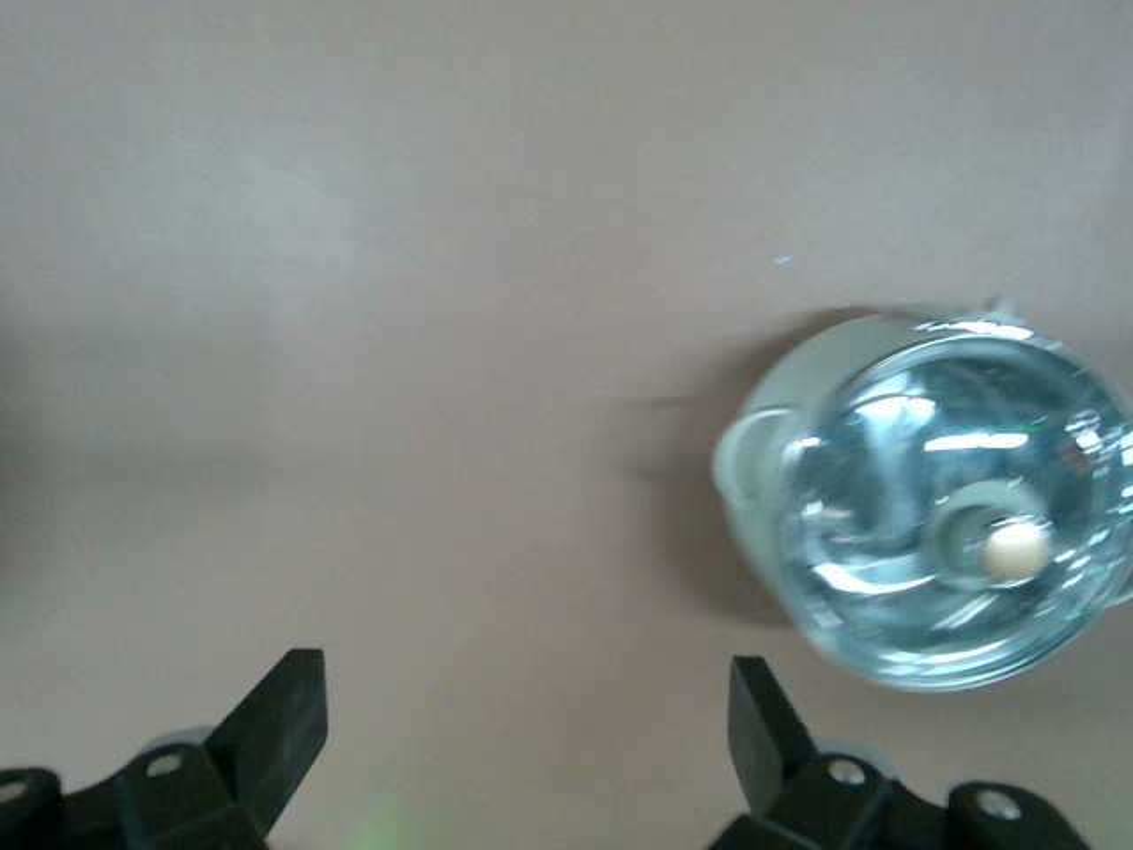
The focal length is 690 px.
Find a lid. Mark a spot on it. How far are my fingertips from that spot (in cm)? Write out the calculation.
Where the fingertips would meet: at (529, 692), depth ≈ 16.4 cm
Lid: at (1024, 505), depth ≈ 39.1 cm
Forward = object depth - fingertip depth = 39.1 - 16.4 = 22.7 cm
Right of the fingertips ≈ 27.0 cm
Down from the fingertips ≈ -2.0 cm
Straight-line distance = √(forward² + right² + down²) = √(22.7² + 27.0² + (-2.0)²) = 35.3 cm
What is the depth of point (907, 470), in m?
0.488
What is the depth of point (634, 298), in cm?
53.7
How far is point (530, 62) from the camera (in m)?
0.500
